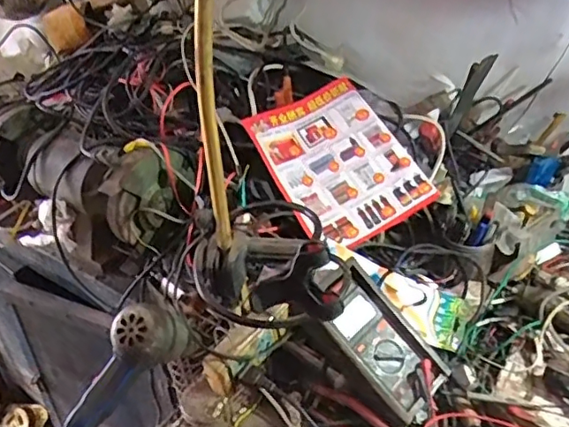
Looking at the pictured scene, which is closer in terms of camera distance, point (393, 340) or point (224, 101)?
point (393, 340)

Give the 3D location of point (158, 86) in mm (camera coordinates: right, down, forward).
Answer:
(-225, -228, 1020)

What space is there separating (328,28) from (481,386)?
2.848 ft

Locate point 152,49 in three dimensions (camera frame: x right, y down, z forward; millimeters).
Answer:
(-243, -301, 1048)

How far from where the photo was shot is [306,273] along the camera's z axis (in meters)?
0.497

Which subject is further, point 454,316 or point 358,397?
point 454,316

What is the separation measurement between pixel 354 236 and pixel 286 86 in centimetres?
36.9

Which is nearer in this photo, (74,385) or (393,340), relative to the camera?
(393,340)

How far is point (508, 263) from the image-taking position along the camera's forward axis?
87.8 centimetres

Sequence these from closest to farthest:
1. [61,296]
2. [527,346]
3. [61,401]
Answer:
[527,346], [61,296], [61,401]

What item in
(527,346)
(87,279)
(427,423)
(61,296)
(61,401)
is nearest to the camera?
(427,423)

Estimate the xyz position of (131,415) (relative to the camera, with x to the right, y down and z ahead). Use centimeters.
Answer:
(-29.4, 38.7, 109.4)

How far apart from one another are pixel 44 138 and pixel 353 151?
53.8 centimetres

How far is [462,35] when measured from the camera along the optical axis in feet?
3.630

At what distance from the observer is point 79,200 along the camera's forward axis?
0.912 metres

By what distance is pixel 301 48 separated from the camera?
1145 mm

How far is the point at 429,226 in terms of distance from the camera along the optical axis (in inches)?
37.93

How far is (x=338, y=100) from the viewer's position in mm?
966

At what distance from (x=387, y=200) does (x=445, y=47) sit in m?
0.470

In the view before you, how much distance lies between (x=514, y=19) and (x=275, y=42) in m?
0.439

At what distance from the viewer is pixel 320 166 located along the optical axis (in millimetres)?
902

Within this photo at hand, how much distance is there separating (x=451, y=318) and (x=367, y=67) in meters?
0.726

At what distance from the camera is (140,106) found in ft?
3.302
